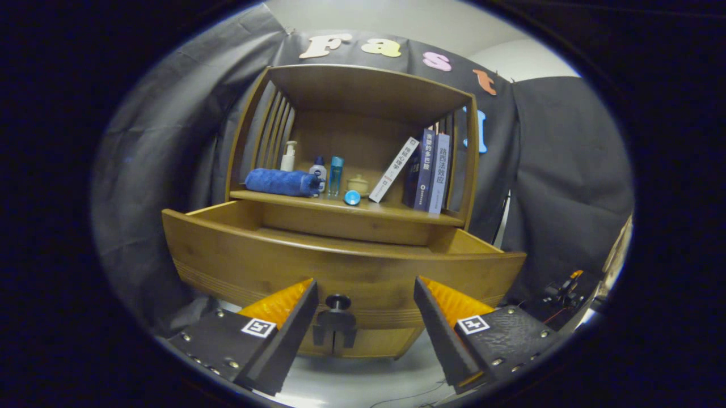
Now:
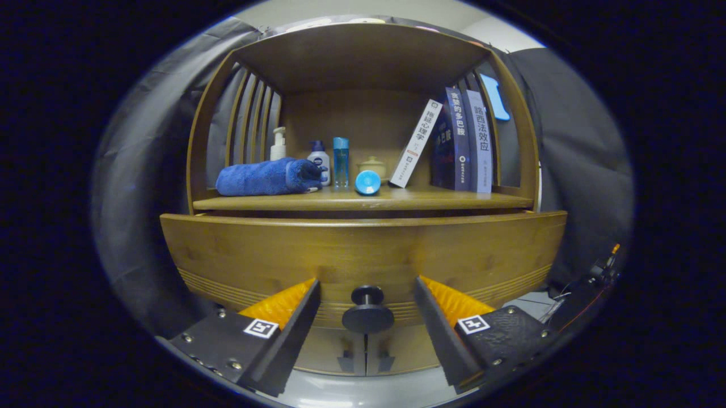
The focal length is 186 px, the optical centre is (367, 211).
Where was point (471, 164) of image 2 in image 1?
[428, 192]
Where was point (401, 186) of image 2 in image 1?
[376, 201]
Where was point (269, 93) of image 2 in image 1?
[288, 108]
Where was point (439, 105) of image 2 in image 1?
[416, 143]
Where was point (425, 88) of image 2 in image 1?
[412, 121]
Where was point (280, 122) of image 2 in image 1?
[291, 133]
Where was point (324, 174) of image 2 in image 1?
[321, 184]
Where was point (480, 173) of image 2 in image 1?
[433, 199]
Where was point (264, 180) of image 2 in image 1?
[285, 185]
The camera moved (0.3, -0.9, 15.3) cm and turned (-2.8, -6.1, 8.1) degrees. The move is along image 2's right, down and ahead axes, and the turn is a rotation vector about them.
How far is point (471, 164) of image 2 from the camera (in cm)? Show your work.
In image 1: (428, 192)
Lens distortion: too large to triangulate
Depth by eye: about 31.5 cm
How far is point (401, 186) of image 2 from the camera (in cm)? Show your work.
In image 1: (376, 201)
Lens distortion: small
Without the rotation = (376, 201) rotated by (2.8, 6.1, -8.1) degrees = (394, 189)
Disparity in x = 394 - 401 = -7 px, too small to triangulate
Depth by eye: about 38.4 cm
